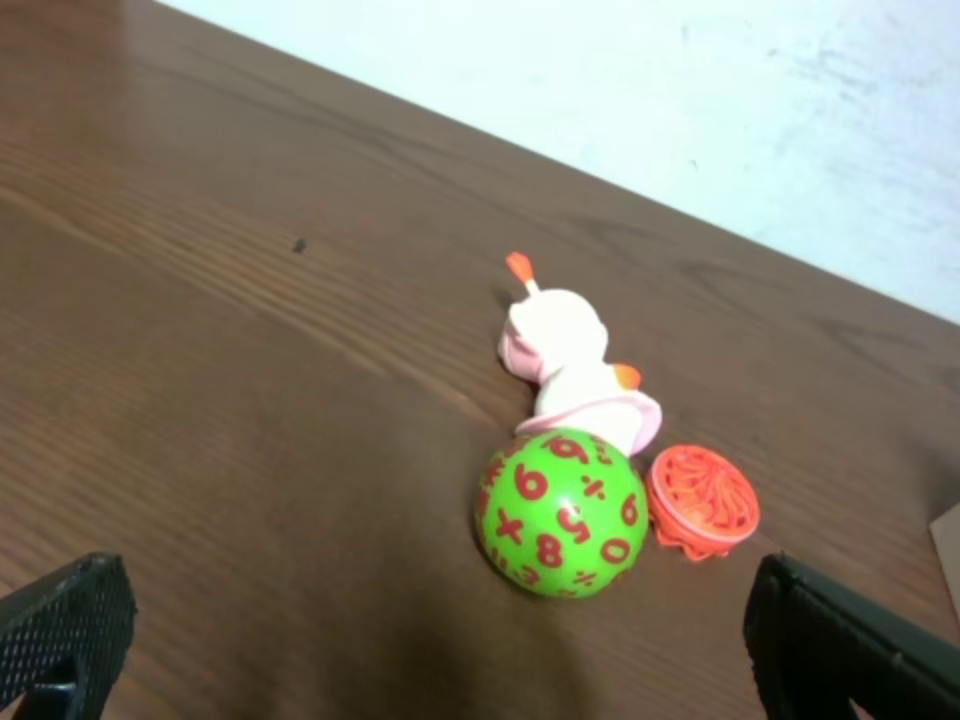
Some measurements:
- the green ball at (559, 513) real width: 0.063 meters
